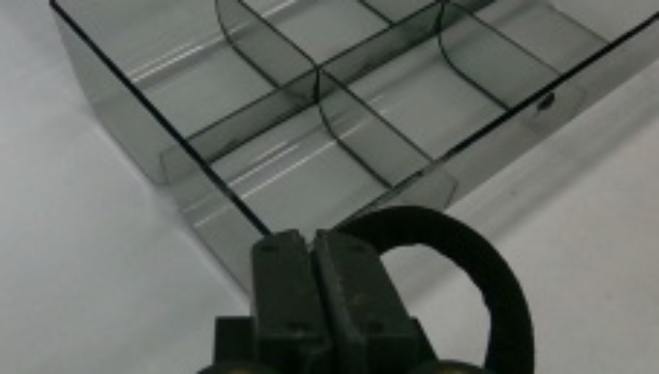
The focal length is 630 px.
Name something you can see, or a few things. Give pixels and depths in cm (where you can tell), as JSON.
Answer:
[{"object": "hair tie", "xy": [474, 288]}, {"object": "box", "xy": [396, 53], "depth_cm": 24.1}]

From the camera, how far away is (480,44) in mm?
237

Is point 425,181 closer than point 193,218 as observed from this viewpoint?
Yes

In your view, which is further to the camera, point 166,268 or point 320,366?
point 166,268

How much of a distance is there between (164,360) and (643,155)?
7.03 inches

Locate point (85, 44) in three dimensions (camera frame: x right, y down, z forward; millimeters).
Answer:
(-73, -42, 183)

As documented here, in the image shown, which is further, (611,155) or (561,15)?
(561,15)

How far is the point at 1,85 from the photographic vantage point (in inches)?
9.04

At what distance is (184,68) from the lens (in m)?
0.239

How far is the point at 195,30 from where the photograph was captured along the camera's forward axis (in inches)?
9.88

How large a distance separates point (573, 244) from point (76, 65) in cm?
17.3

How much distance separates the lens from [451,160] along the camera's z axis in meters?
0.168

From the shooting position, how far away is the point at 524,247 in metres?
0.206

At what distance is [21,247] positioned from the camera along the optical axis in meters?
0.188

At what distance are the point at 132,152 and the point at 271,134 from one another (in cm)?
4.8

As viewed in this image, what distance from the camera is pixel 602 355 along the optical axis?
0.185m

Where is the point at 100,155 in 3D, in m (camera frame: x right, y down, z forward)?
(-0.081, -0.011, 0.214)

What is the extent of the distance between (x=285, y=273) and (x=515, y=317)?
35mm
